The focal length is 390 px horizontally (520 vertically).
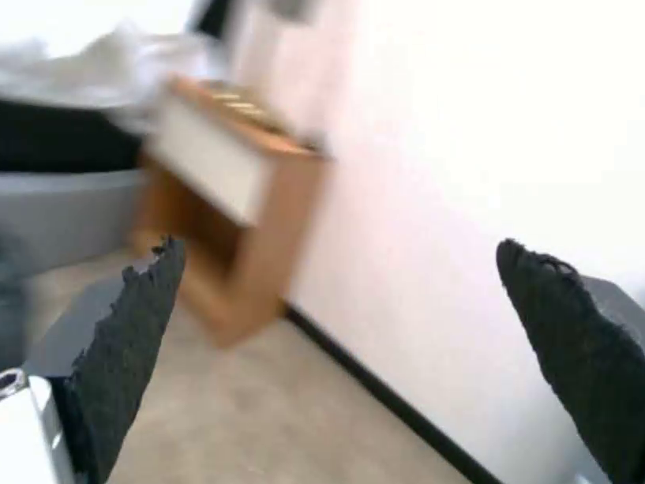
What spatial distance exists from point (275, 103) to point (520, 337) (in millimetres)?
892

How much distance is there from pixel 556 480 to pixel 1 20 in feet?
4.668

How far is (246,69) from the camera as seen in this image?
51.59 inches

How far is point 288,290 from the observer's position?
1227 millimetres

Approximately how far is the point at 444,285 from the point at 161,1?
989mm

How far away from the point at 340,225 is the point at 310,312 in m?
0.237

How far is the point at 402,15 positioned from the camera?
42.50 inches

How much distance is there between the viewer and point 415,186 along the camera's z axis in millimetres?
1087

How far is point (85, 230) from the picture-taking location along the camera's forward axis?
99.1cm

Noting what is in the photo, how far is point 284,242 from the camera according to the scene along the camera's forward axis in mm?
1096

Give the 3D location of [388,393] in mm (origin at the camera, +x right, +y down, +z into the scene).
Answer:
(194, 338, 1136)

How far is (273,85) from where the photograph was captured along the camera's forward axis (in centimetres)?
127.0

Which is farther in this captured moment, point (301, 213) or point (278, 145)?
point (301, 213)

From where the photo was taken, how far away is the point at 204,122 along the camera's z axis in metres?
0.977

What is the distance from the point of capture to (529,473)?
99.4 centimetres

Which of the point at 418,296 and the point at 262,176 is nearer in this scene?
the point at 262,176

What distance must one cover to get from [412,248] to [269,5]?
2.458ft

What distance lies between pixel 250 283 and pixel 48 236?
0.488 metres

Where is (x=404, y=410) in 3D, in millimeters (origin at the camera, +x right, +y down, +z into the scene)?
(239, 369, 1118)

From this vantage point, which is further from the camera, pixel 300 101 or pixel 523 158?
pixel 300 101

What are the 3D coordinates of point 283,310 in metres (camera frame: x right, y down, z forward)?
(-0.126, 0.168, 1.247)
